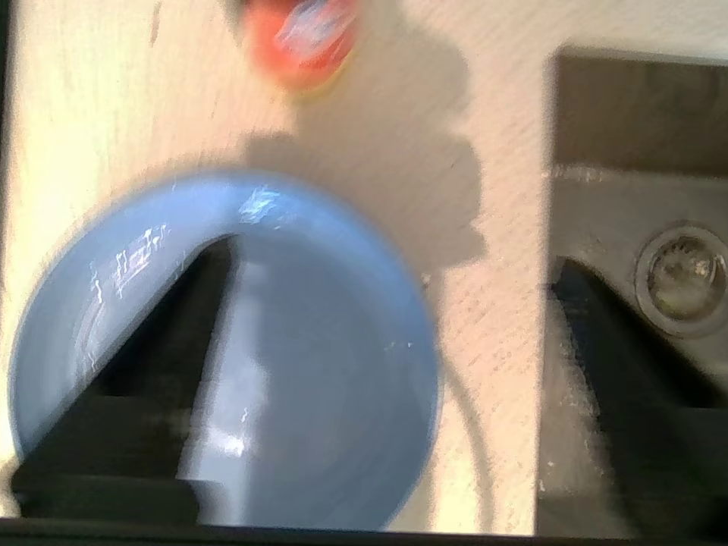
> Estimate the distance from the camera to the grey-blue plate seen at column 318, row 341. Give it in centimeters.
about 26.1 centimeters
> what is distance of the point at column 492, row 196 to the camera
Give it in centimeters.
about 28.0 centimeters
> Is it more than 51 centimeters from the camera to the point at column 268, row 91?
no
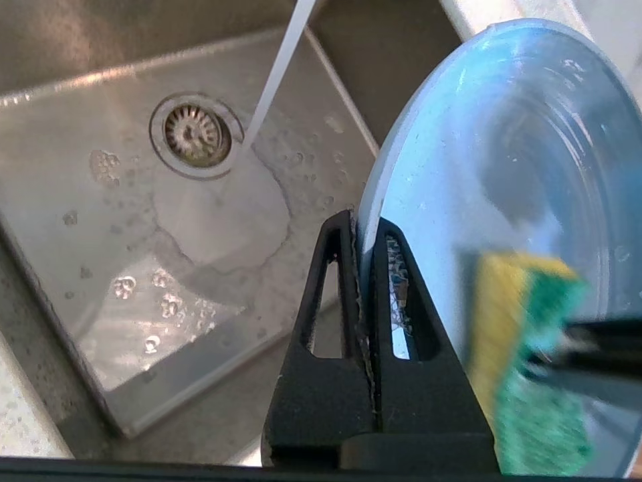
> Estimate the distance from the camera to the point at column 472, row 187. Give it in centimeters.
about 17.4 centimeters
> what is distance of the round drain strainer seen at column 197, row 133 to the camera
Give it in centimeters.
about 52.2 centimeters
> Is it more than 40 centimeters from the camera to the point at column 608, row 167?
no
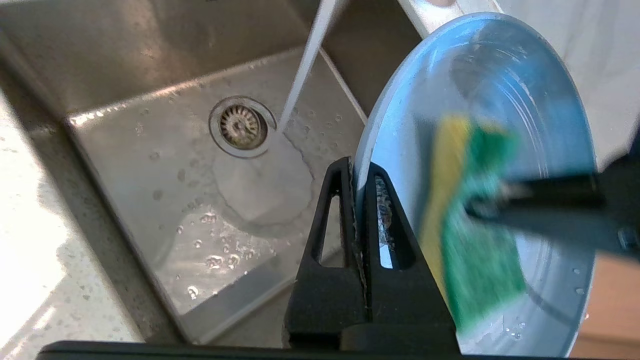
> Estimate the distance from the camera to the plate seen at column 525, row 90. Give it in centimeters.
about 18.9 centimeters
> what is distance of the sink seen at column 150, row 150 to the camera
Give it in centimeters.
about 47.7 centimeters
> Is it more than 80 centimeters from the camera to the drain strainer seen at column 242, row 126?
no
